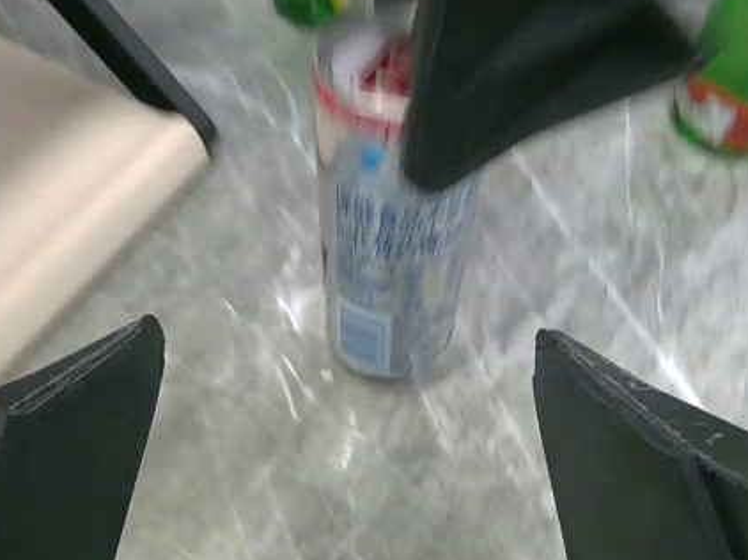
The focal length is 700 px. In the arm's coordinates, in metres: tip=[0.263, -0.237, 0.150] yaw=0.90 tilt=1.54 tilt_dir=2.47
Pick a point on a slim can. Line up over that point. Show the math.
Slim can: pixel (394, 238)
Going straight down, the gripper lands at: (342, 531)
Offset right in the image ≈ 0.013 m
Offset up in the image ≈ 0.055 m
Image right, in the arm's axes = (cos(yaw), sin(yaw)) = (cos(0.90), sin(0.90)) = (0.622, 0.783)
Image up, in the arm's axes = (-sin(yaw), cos(yaw)) = (-0.783, 0.622)
Move = offset right × image right + offset up × image up = 0.013 × (0.622, 0.783) + 0.055 × (-0.783, 0.622) = (-0.035, 0.044) m
Goal = tip + move = (0.263, -0.237) + (-0.035, 0.044) = (0.228, -0.193) m
Length of the move = √((-0.035)² + 0.044²) = 0.056 m
Lined up before moving (within 0.02 m)? 0.056 ≥ 0.02, so no
